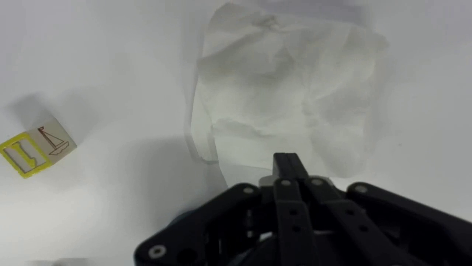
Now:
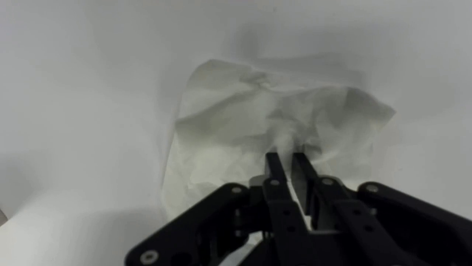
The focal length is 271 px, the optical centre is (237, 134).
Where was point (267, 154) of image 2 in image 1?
moved
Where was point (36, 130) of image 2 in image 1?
[97, 68]
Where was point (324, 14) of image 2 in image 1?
out of view
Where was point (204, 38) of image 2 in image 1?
out of view
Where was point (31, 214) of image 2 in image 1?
[95, 141]
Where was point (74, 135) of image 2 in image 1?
[128, 71]
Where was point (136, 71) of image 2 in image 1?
[180, 11]
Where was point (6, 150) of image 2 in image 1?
[73, 86]
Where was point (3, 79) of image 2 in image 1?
[69, 22]
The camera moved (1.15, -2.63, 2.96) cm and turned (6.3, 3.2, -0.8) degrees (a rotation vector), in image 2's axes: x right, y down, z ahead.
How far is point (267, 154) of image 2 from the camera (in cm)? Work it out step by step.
Match in image 1: it moved, so can't triangulate
Estimated depth ≈ 16.5 cm
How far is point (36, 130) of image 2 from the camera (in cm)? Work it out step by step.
Match in image 1: (97, 68)
Lens distortion: small
Corrected for the turn = (97, 68) rotated by (-6.3, -3.2, 0.8) degrees = (81, 95)
Disparity in x = 81 - 36 = 45 px
Pixels from centre = 81 - 237 = -156 px
Depth = (focal length * move right - pixels from centre * move ahead) / disparity = (271 * 1.15 - (-156) * 2.96) / 45 = (311.65 - (-461.76)) / 45 = 773.41 / 45 = 17.2 cm
